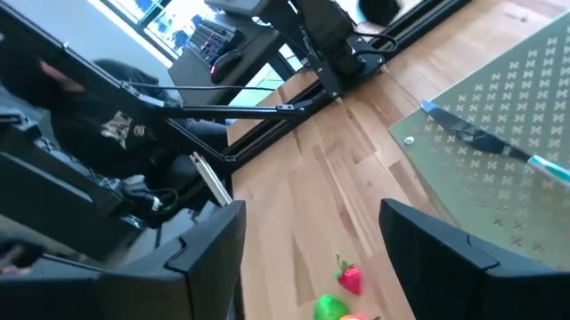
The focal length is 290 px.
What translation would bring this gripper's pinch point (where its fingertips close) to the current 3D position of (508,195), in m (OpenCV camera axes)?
(0.145, 0.007, 0.095)

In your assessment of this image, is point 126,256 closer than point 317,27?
No

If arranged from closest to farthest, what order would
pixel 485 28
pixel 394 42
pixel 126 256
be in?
pixel 485 28 < pixel 394 42 < pixel 126 256

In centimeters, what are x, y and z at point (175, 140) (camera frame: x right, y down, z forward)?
(-23.7, -4.0, 59.1)

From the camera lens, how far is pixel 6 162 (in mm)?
1961

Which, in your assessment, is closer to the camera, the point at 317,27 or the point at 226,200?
the point at 317,27

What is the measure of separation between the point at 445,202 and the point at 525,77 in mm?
129

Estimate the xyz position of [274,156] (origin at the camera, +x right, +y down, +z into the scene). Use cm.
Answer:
(-3.5, -0.7, 63.5)

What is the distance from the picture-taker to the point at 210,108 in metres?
0.577

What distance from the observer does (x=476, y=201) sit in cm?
21.5

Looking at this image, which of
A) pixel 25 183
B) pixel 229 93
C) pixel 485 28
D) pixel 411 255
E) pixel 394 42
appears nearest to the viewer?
pixel 411 255

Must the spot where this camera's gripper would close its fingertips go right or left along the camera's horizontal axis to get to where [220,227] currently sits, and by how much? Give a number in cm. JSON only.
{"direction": "left", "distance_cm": 3.0}

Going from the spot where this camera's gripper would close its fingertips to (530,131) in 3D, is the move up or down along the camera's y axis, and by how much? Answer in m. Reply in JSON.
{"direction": "up", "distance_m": 0.041}

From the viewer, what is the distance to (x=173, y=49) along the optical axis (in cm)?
341.1

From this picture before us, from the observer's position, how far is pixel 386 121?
0.502 metres

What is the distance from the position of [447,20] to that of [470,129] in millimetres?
409

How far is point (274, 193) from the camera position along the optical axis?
1.883 feet

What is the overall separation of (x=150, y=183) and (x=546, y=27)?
0.839m

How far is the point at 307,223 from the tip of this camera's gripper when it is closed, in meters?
0.390

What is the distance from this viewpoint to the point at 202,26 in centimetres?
117.6

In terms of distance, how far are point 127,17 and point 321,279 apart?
3.673 meters

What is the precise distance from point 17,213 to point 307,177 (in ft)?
8.726

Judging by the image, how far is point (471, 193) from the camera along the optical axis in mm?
220

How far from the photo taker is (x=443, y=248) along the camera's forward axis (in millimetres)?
69

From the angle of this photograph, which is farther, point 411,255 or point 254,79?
point 254,79

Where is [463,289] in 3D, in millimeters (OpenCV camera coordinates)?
(38, 29, 63)

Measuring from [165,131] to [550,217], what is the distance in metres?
0.574
